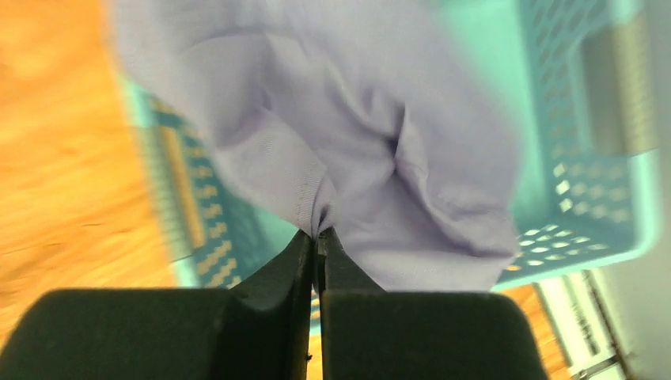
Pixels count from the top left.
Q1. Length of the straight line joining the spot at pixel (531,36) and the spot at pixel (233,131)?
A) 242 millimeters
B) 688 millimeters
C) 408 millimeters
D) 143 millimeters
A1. A

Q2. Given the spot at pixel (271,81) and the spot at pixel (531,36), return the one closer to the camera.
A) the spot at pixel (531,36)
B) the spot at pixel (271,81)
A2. B

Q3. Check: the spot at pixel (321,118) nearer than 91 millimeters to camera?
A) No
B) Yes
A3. A

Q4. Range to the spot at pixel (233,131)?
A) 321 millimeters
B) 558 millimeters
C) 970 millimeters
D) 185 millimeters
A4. D

